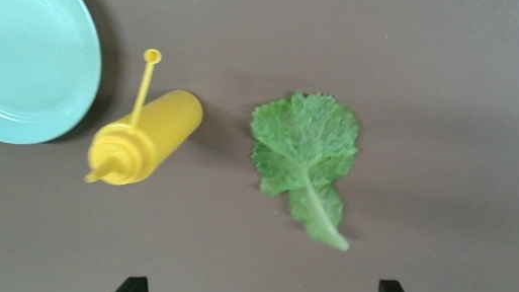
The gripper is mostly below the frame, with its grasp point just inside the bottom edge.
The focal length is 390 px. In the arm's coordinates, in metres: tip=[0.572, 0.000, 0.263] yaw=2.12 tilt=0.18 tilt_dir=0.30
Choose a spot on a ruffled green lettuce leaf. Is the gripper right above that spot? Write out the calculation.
Ruffled green lettuce leaf: pixel (305, 150)
Where the gripper would land: (290, 134)
Gap right in the picture ≈ 0.014 m
Gap up in the picture ≈ -0.017 m
Picture right, in the arm's axes = (cos(yaw), sin(yaw)) = (cos(2.12), sin(2.12)) = (-0.522, 0.853)
Picture up, in the arm's axes = (-sin(yaw), cos(yaw)) = (-0.853, -0.522)
Move = gap right × picture right + gap up × picture up = 0.014 × (-0.522, 0.853) + (-0.017) × (-0.853, -0.522) = (0.007, 0.021) m
Goal = tip + move = (0.572, 0.000) + (0.007, 0.021) = (0.579, 0.021) m
Distance to move = √(0.007² + 0.021²) = 0.022 m
Lined up (within 0.02 m)? 0.022 ≥ 0.02, so no
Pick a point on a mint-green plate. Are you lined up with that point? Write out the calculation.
Mint-green plate: pixel (16, 43)
Where the gripper would land: (290, 134)
Gap right in the picture ≈ -0.281 m
Gap up in the picture ≈ 0.093 m
Picture right, in the arm's axes = (cos(yaw), sin(yaw)) = (cos(2.12), sin(2.12)) = (-0.522, 0.853)
Picture up, in the arm's axes = (-sin(yaw), cos(yaw)) = (-0.853, -0.522)
Move = gap right × picture right + gap up × picture up = -0.281 × (-0.522, 0.853) + 0.093 × (-0.853, -0.522) = (0.067, -0.288) m
Goal = tip + move = (0.572, 0.000) + (0.067, -0.288) = (0.639, -0.288) m
Distance to move = √(0.067² + (-0.288)²) = 0.296 m
Lined up (within 0.02 m)? 0.296 ≥ 0.02, so no
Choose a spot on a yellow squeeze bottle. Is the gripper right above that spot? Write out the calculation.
Yellow squeeze bottle: pixel (145, 139)
Where the gripper would land: (290, 134)
Gap right in the picture ≈ -0.101 m
Gap up in the picture ≈ 0.028 m
Picture right, in the arm's axes = (cos(yaw), sin(yaw)) = (cos(2.12), sin(2.12)) = (-0.522, 0.853)
Picture up, in the arm's axes = (-sin(yaw), cos(yaw)) = (-0.853, -0.522)
Move = gap right × picture right + gap up × picture up = -0.101 × (-0.522, 0.853) + 0.028 × (-0.853, -0.522) = (0.029, -0.101) m
Goal = tip + move = (0.572, 0.000) + (0.029, -0.101) = (0.601, -0.101) m
Distance to move = √(0.029² + (-0.101)²) = 0.105 m
Lined up (within 0.02 m)? 0.105 ≥ 0.02, so no
